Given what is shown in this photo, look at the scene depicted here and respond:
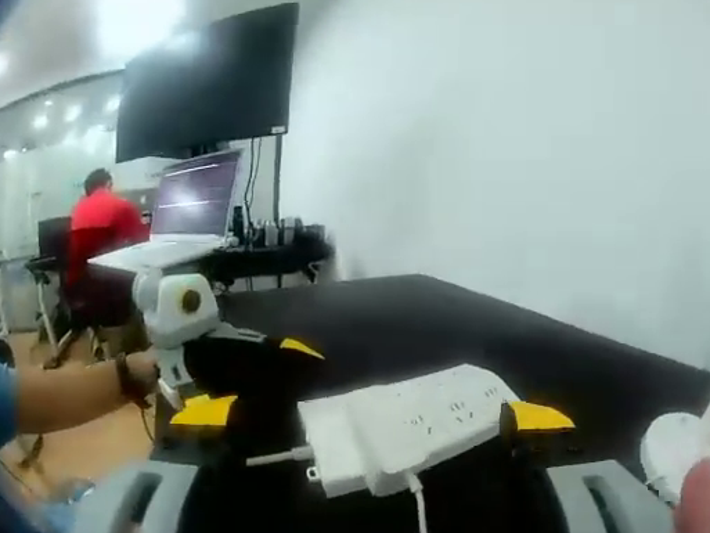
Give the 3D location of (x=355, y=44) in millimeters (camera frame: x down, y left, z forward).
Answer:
(-1084, 19, 1138)

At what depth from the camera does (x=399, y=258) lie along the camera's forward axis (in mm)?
996

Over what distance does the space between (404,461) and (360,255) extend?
1.113 m

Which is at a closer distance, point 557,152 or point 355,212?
point 557,152

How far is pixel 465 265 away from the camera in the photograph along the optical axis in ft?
2.399

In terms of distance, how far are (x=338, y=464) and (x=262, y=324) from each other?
346mm

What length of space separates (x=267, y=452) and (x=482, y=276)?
633mm

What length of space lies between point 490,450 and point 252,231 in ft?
4.462

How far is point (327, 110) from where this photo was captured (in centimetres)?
145.4

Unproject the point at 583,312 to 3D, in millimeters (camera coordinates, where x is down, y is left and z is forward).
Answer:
(89, -448, 445)

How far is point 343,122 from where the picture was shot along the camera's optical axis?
4.208 ft

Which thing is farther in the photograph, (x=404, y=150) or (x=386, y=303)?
(x=404, y=150)

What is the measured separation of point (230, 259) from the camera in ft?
4.080

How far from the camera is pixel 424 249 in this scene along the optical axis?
874 millimetres

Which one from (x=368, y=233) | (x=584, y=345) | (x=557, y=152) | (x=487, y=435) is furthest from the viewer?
(x=368, y=233)

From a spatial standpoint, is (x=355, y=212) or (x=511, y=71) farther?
(x=355, y=212)

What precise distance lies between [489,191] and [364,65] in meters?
0.884

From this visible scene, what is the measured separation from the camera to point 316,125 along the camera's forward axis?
1606mm

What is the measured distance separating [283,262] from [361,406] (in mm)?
1199

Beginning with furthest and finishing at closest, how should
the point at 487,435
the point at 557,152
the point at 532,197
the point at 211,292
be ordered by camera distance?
the point at 532,197, the point at 557,152, the point at 211,292, the point at 487,435

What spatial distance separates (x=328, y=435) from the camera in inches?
7.79

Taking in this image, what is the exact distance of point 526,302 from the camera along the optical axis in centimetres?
57.0

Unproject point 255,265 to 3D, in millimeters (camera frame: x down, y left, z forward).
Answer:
(-7, 463, 1309)
